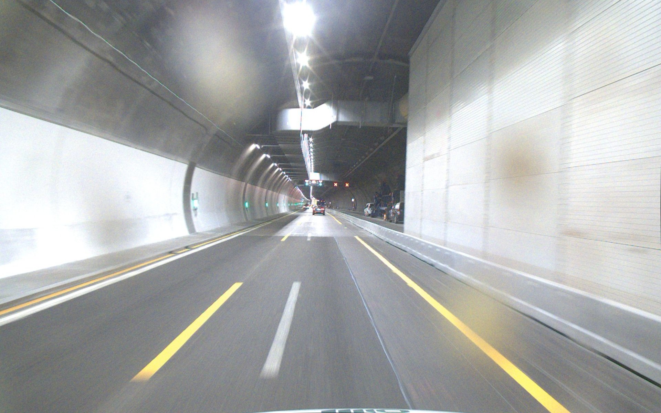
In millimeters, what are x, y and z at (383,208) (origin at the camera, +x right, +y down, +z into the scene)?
(5903, 641, 69855)

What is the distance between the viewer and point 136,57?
13997mm

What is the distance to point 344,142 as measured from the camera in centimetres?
6262

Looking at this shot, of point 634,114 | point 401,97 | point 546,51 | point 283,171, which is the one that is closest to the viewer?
point 634,114

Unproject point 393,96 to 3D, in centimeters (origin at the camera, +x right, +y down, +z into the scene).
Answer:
(317, -559, 3058)

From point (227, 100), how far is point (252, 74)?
1.72 meters

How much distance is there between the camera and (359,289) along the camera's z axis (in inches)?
391

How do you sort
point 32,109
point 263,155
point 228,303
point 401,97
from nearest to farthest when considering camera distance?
1. point 228,303
2. point 32,109
3. point 401,97
4. point 263,155

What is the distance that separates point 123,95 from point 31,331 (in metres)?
9.38

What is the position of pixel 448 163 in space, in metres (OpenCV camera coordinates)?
(3.43, -1.16, 17.04)

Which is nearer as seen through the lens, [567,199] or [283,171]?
[567,199]

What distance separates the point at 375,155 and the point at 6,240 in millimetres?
55185

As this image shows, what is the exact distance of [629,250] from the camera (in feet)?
22.7

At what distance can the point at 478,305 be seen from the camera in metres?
8.53

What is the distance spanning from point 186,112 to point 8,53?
1090cm

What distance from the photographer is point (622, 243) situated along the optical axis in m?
7.09

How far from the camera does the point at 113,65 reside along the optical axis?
1331 cm

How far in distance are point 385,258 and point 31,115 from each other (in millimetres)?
9333

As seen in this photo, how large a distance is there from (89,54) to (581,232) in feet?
33.8

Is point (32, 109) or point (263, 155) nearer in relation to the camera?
point (32, 109)

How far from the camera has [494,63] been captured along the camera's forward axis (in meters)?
12.6

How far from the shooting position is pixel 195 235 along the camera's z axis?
24178 mm

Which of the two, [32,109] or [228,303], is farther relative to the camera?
[32,109]
